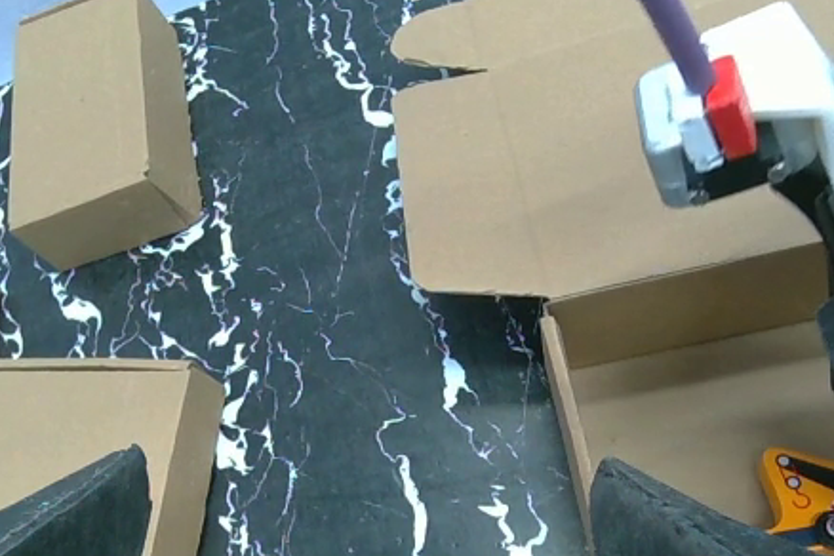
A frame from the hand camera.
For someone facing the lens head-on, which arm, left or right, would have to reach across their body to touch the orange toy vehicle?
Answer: Right
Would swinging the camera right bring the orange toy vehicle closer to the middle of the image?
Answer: Yes
